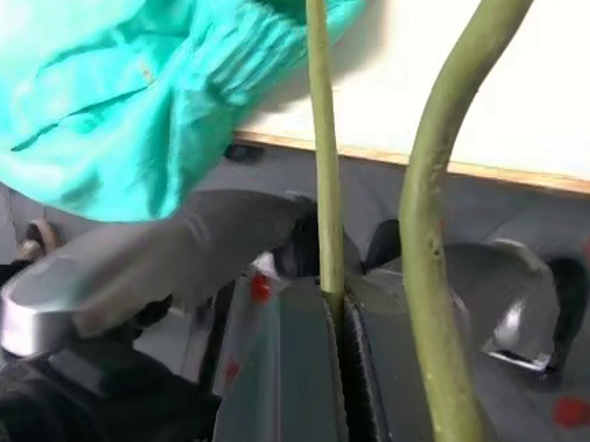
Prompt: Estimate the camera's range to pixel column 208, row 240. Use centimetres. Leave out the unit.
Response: 49.5

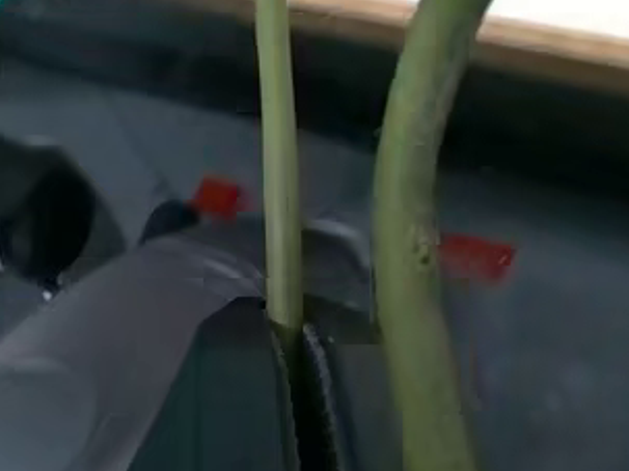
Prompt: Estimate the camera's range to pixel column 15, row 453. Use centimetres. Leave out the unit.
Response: 23.5

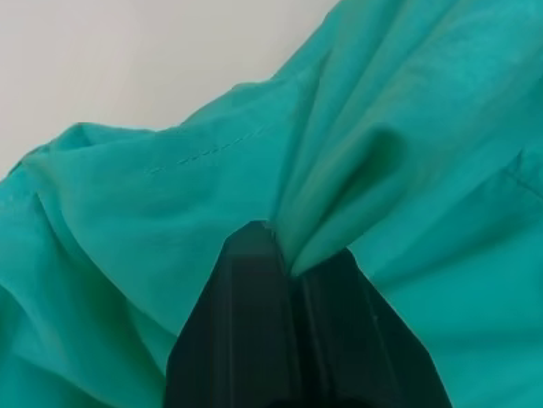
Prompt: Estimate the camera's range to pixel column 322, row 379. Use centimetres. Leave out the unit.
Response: 6.2

